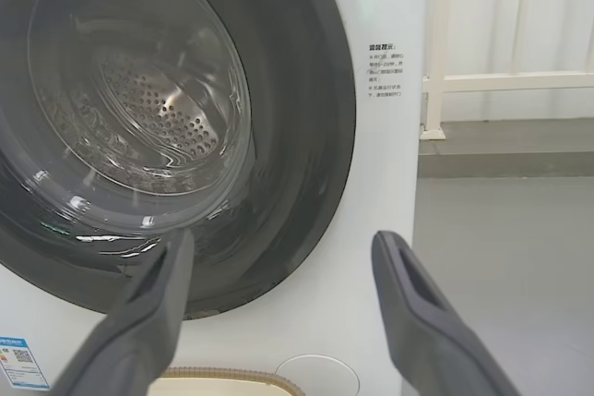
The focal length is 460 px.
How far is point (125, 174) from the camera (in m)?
0.51
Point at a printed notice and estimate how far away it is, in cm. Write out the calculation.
Pixel: (385, 59)
Edge pixels: (385, 43), (385, 97)
Size in pixels = 97 - 43 = 54 px
True size: about 4.5 cm
Distance = focal length * true size / size in pixels = 460 * 4.5 / 54 = 38.3 cm
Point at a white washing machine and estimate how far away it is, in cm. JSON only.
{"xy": [123, 6], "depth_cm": 42.1}
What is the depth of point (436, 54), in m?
1.13
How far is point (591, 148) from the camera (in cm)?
108.4
